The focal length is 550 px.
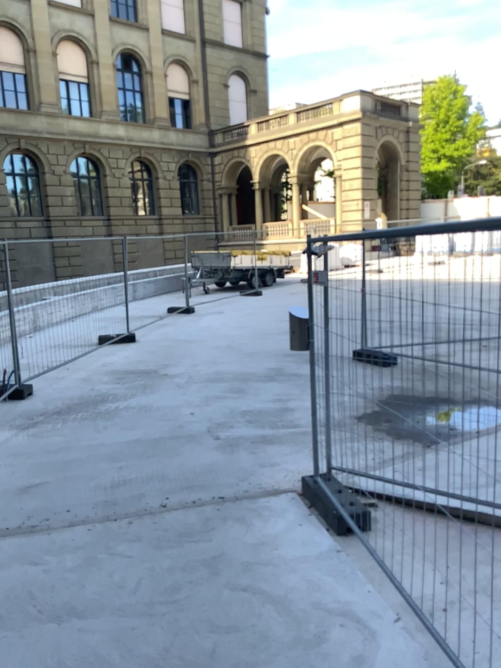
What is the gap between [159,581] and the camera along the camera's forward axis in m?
2.99

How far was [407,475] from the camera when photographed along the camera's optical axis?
4.39 metres

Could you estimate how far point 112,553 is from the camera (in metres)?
3.35

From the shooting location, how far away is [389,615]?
254 cm

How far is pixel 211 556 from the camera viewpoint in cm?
325

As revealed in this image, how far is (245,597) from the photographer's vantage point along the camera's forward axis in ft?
9.11

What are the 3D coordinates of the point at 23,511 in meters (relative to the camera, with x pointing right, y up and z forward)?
(-1.67, -1.37, 4.06)

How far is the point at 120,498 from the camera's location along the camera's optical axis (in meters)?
4.24

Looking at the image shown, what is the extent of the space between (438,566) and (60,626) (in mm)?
2112

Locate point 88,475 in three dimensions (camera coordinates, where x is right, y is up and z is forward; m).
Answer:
(-1.40, -1.29, 4.77)

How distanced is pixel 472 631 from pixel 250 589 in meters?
1.10

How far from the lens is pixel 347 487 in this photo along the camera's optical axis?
14.1 ft

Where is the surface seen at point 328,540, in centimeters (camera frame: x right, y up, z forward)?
(49, -133, 341)

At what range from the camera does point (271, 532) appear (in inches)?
139
